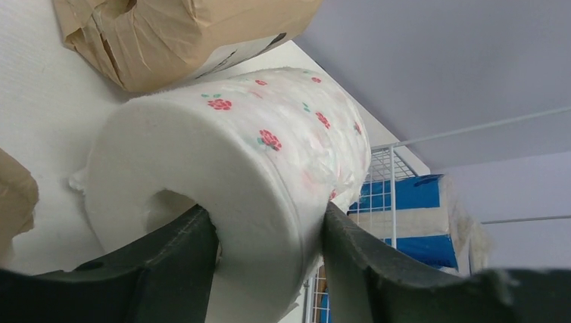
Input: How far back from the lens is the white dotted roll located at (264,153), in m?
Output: 0.107 m.
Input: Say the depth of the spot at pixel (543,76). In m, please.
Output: 0.405 m.
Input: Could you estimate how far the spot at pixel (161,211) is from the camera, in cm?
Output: 13.3 cm.
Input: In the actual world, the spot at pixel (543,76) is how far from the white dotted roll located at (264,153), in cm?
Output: 45.2 cm.
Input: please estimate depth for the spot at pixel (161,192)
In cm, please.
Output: 12.5 cm.
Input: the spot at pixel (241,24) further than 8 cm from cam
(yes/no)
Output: Yes.
